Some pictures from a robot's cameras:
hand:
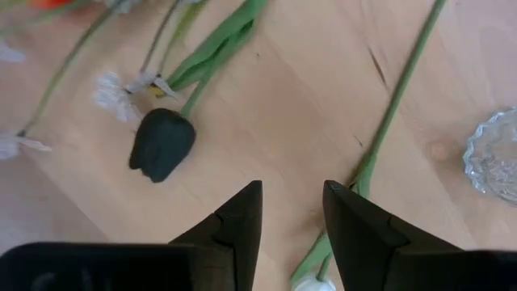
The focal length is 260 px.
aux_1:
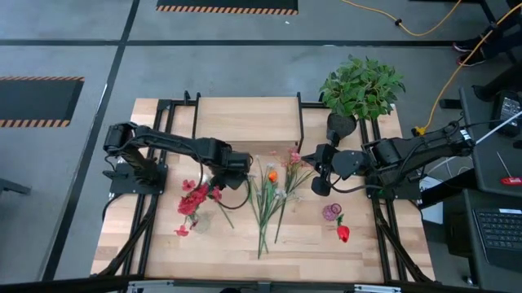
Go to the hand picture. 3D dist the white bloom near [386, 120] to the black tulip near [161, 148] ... 149 millimeters
